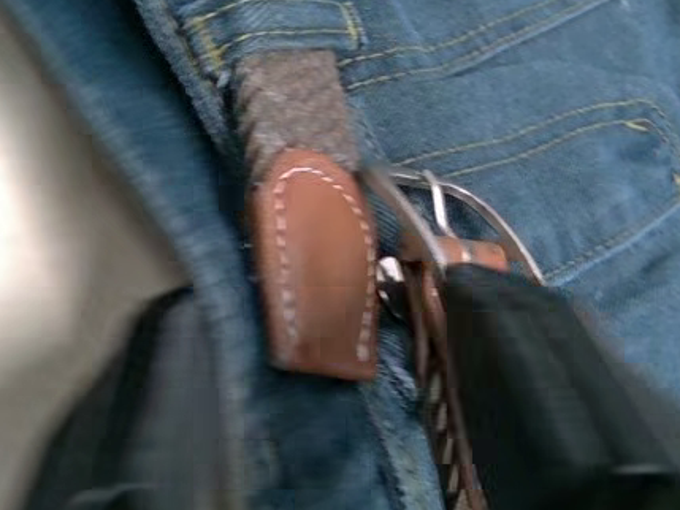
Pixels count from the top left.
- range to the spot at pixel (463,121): 0.169 m.
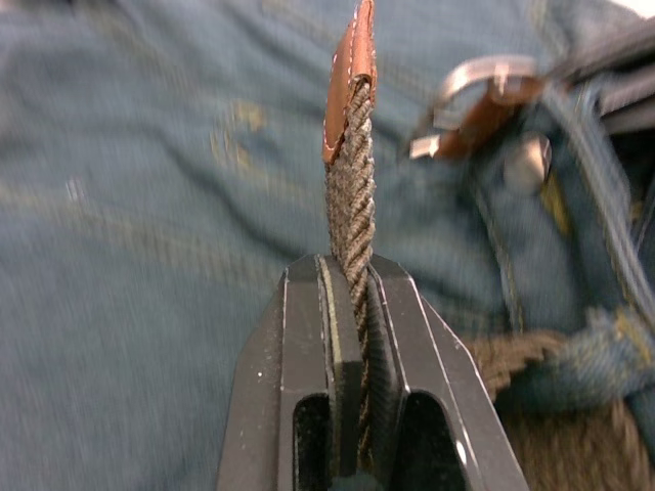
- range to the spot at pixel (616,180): 0.110 m.
